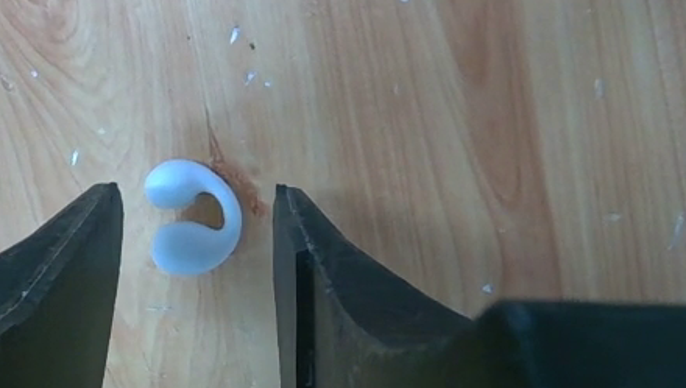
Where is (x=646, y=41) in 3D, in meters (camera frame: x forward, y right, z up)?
(0.148, 0.061, 0.032)

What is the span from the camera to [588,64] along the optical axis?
150 mm

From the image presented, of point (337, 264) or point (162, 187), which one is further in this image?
point (162, 187)

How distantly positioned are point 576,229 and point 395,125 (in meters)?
0.044

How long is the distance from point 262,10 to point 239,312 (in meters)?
0.076

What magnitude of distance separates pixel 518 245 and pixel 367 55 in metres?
0.054

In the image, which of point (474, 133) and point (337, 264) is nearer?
point (337, 264)

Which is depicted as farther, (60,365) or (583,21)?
(583,21)

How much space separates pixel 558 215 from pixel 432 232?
27 mm

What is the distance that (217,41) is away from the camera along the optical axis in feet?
0.517

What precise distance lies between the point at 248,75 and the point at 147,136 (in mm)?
31

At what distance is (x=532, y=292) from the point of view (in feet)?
0.533

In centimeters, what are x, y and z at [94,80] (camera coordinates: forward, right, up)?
(16.3, -6.4, 2.9)

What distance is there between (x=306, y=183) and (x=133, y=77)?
5.1cm

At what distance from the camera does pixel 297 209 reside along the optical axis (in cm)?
12.6

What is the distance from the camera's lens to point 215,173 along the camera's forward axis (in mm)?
162

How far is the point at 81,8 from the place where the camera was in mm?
159

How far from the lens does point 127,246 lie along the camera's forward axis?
17.2 centimetres

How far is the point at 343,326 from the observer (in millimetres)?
76

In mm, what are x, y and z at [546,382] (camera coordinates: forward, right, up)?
(35, 9, -9)

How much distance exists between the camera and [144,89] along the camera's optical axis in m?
0.162
